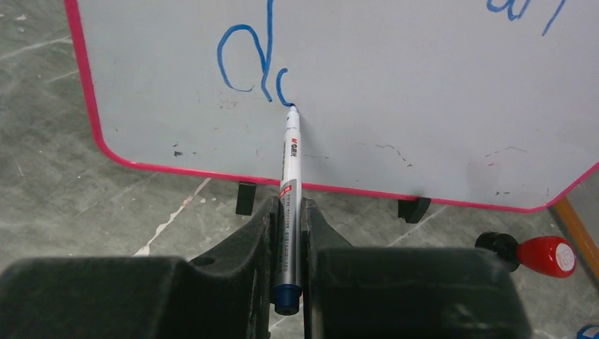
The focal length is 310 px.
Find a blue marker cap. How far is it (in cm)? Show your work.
Position in the image: (287, 291)
Edges: (287, 284), (287, 315)
Size in the image = 315 - 284 = 31 px
Physical size: about 1.0 cm
Depth = focal length * physical size / size in the image = 310 * 1.0 / 31 = 10.0 cm
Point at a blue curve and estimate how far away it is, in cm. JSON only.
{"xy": [283, 70], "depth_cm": 18.7}
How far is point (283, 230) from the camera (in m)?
0.122
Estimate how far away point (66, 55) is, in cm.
24.2
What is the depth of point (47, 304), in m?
0.032
